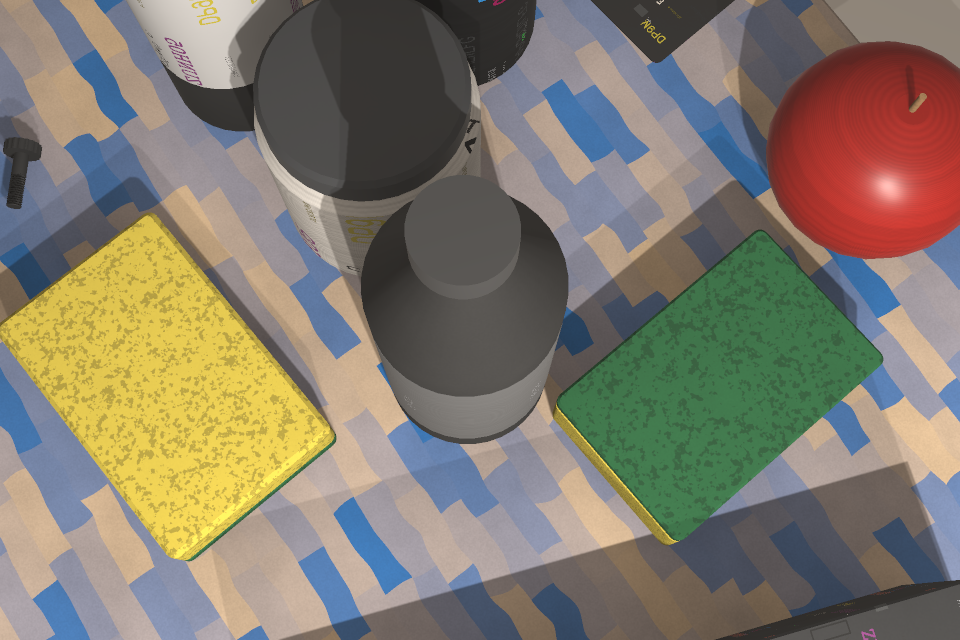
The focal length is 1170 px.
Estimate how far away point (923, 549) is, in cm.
44.2
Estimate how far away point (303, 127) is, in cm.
37.9
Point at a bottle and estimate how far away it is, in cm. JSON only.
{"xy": [465, 308], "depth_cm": 31.7}
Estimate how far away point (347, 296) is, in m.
0.466
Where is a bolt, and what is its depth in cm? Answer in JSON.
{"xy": [19, 166], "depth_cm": 46.9}
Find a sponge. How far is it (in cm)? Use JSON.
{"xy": [166, 387], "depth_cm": 43.2}
